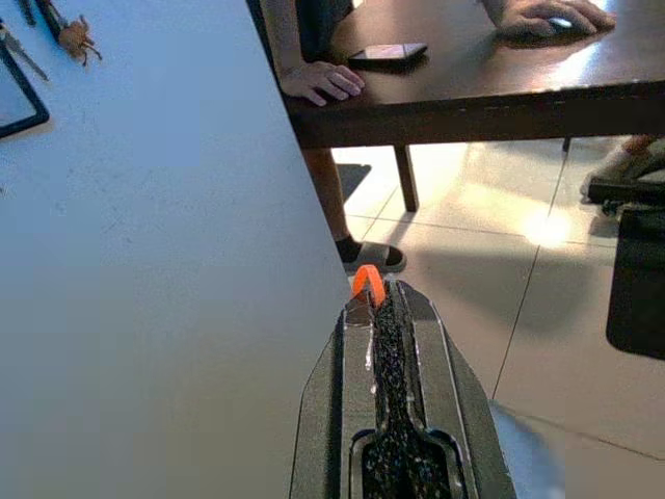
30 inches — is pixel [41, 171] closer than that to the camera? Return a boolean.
True
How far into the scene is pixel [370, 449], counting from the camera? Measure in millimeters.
Close to 66 millimeters.
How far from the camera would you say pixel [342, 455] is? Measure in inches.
About 2.5 inches.
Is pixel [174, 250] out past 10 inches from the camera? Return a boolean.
True
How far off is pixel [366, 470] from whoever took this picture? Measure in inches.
The camera is 2.5 inches from pixel [366, 470].
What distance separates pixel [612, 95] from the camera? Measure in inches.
The camera is 20.1 inches from pixel [612, 95].
